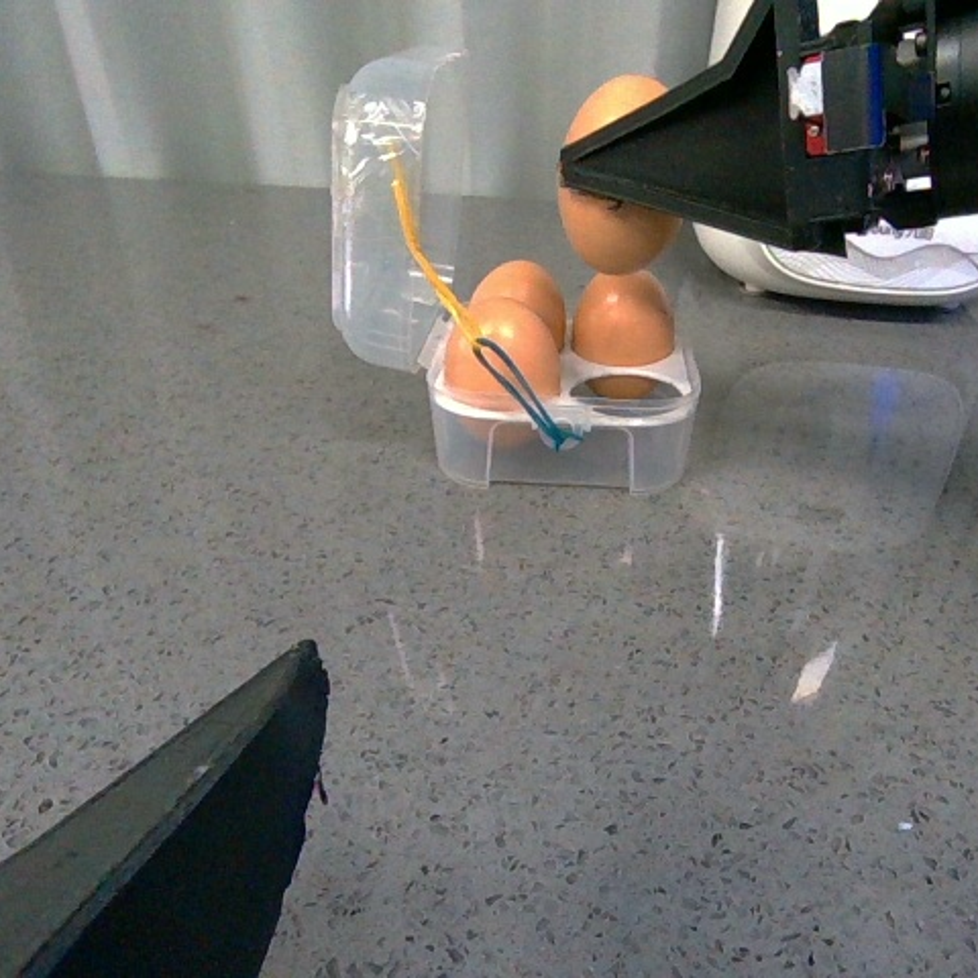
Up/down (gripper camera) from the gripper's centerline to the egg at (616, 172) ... Up.
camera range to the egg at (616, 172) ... 23.9 cm.
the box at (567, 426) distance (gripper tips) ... 18.4 cm.
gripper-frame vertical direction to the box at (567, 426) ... Down.
